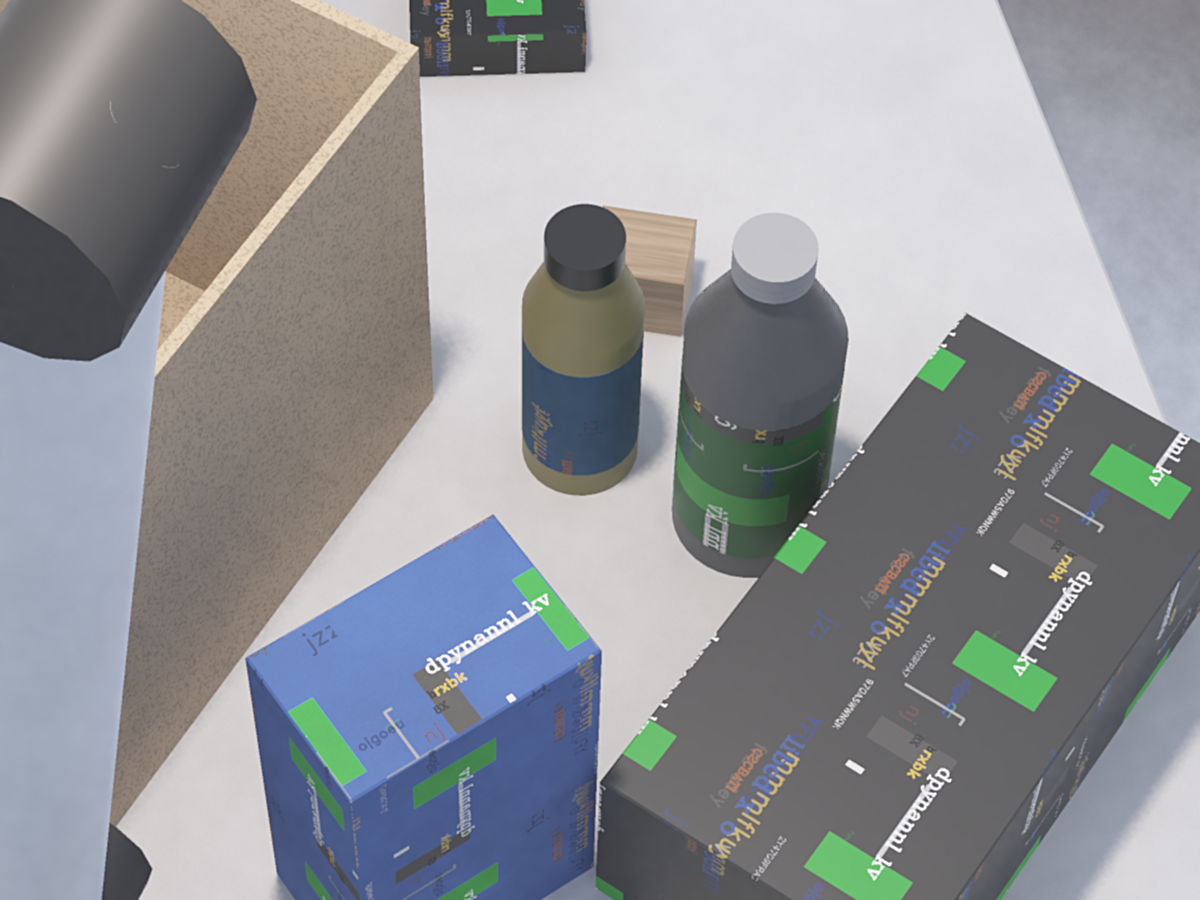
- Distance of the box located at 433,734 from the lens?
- ~107.0 centimetres
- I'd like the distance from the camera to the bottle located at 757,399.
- ~119.0 centimetres
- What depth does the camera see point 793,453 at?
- ~122.3 centimetres
